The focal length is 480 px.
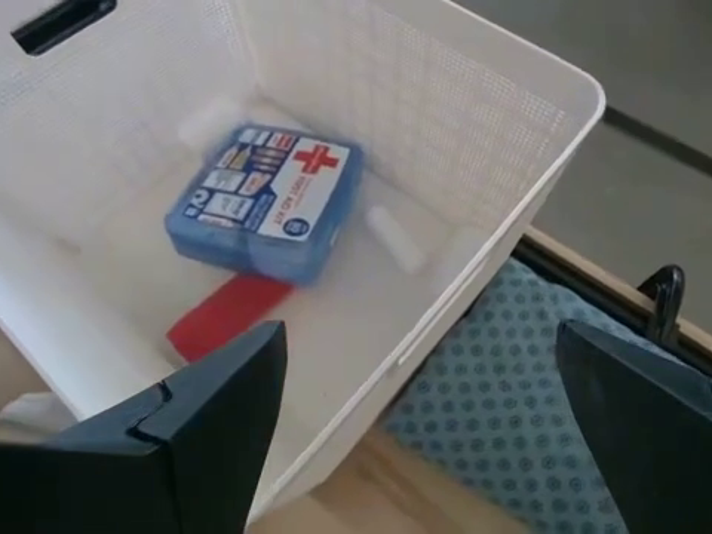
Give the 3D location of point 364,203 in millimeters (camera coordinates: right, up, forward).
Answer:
(9, 63, 487)

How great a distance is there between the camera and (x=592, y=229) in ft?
4.887

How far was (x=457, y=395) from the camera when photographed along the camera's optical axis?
1.205 feet

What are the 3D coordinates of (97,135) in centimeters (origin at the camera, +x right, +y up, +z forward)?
(-23.2, 11.8, 44.9)

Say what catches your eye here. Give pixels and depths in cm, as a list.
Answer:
- blue-white box (266, 200): 42.8 cm
- white basket (540, 111): 30.4 cm

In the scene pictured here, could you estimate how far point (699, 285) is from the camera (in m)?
1.370

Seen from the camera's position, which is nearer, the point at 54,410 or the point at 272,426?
the point at 272,426

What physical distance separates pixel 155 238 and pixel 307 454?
0.363 metres

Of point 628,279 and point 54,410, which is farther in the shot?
point 628,279

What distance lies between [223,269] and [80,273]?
13.1 cm

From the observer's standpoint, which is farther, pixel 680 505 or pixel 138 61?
pixel 138 61

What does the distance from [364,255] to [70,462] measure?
0.420 meters

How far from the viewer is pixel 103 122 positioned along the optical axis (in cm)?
44.8

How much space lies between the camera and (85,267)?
0.475 meters

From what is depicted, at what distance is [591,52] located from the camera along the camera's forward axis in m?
1.836

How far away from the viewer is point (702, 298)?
135.0 cm

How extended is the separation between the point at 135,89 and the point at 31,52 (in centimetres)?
8.6

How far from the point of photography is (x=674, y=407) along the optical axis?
0.068 meters
